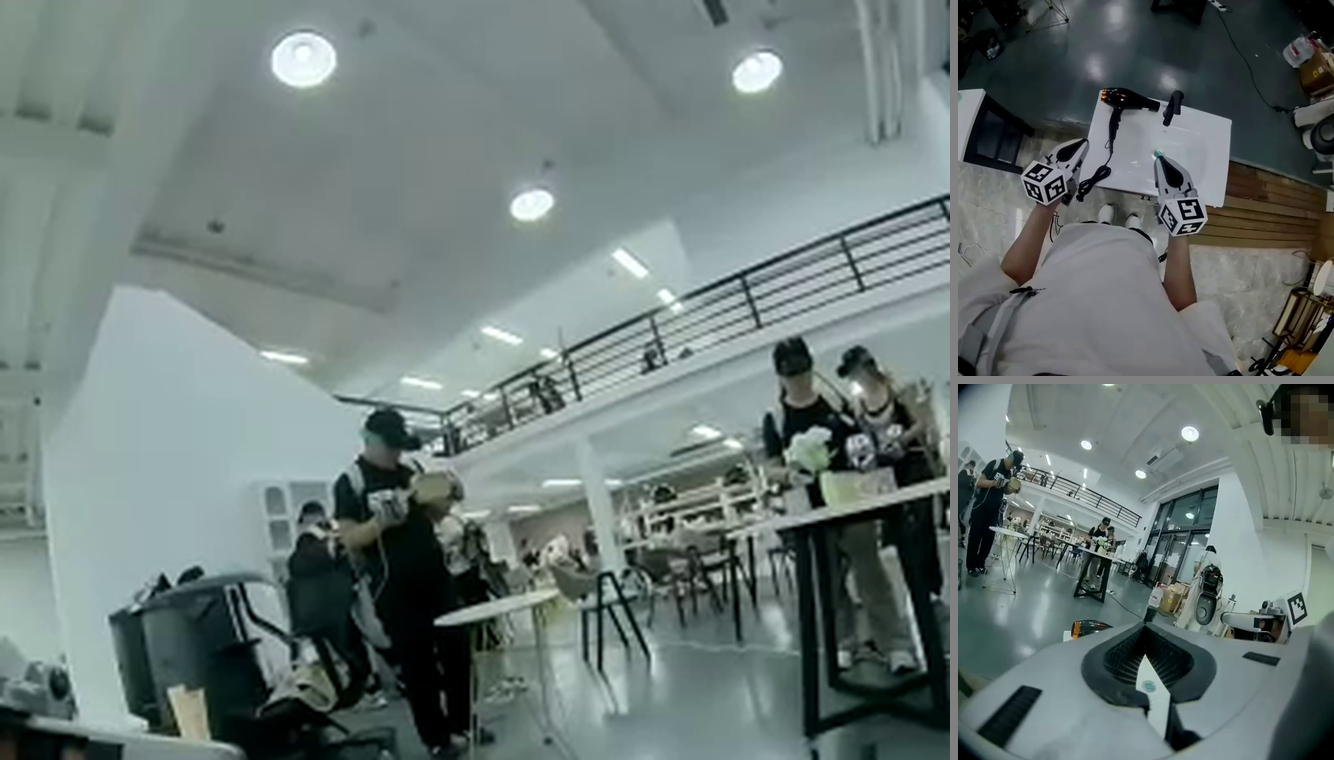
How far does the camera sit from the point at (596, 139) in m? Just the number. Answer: 6.28
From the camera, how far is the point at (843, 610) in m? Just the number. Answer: 1.78
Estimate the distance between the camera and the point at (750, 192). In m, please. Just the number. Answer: 6.16
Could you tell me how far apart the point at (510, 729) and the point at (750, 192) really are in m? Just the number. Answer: 6.93
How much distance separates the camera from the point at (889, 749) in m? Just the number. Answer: 0.86
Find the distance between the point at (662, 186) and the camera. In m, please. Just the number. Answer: 6.78
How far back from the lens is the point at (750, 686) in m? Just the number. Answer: 1.73
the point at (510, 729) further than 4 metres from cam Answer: No.
